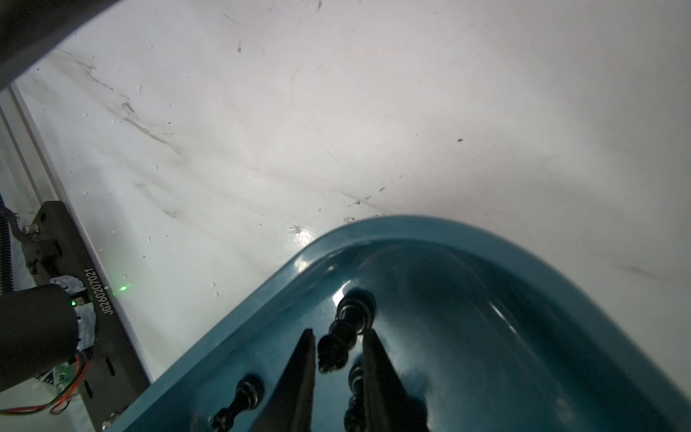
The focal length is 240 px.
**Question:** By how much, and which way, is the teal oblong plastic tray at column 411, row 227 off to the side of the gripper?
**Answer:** Maybe 0.8 inches right.

